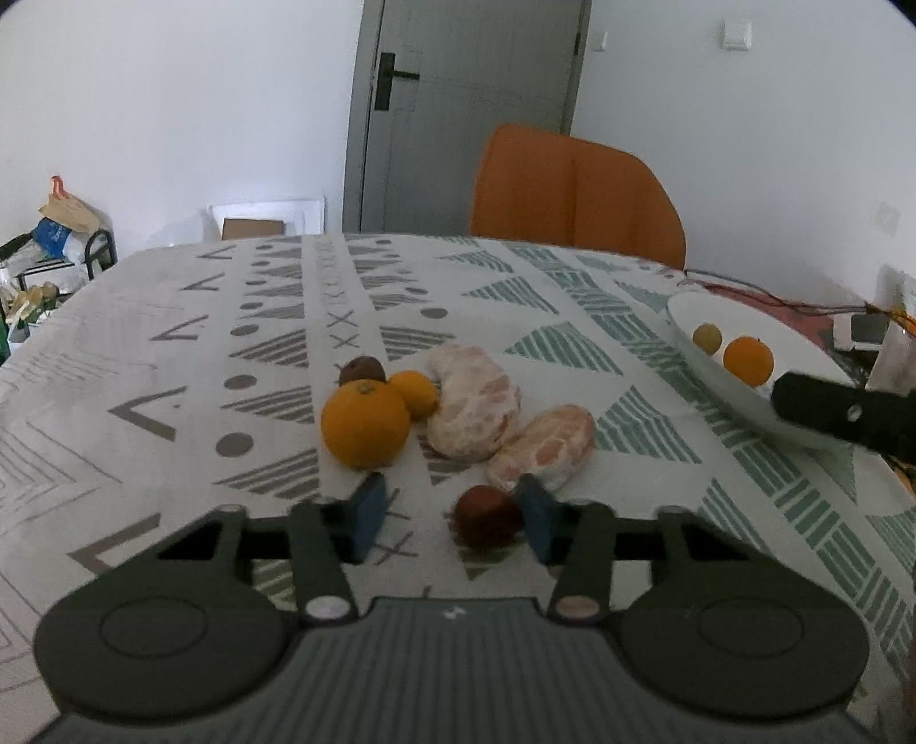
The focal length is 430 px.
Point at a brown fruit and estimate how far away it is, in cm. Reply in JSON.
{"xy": [364, 368], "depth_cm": 20.8}
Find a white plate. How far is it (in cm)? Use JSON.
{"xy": [688, 308], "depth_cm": 32.3}
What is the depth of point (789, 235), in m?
0.703
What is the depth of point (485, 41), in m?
1.237
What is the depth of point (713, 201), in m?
0.917
